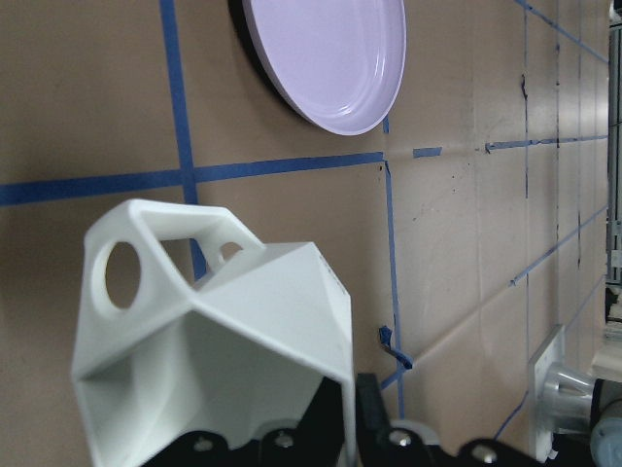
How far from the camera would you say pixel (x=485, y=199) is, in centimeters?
67.1 centimeters.
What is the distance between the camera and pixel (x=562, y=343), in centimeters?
105.6 centimeters.
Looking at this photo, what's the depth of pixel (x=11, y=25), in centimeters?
20.8 centimeters.
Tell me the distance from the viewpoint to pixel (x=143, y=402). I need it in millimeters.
164 millimeters.
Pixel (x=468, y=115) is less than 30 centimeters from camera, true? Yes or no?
No.
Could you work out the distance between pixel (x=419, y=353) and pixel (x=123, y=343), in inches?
17.7 inches.
